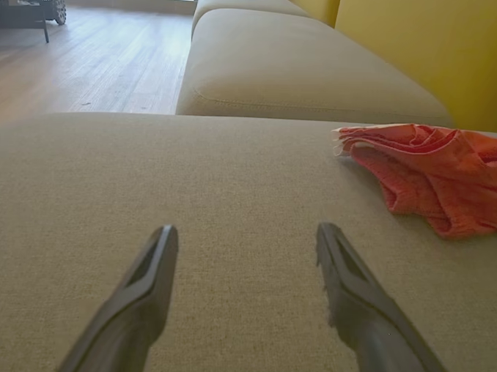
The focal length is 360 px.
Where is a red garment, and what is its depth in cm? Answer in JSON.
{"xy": [465, 179], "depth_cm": 27.8}
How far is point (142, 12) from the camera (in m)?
3.037
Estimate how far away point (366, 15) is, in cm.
121.8
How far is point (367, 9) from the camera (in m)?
1.210
